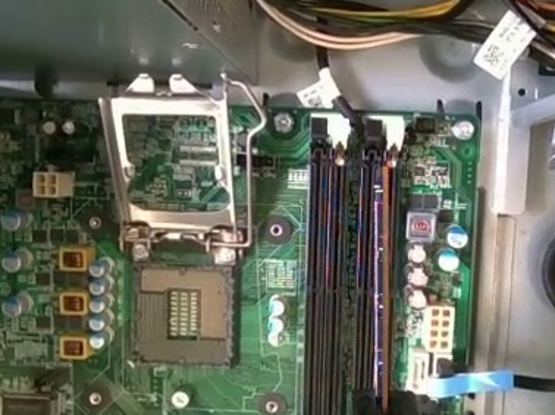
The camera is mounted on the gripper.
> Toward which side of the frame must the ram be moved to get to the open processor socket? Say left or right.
left
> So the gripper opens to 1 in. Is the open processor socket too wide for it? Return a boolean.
true
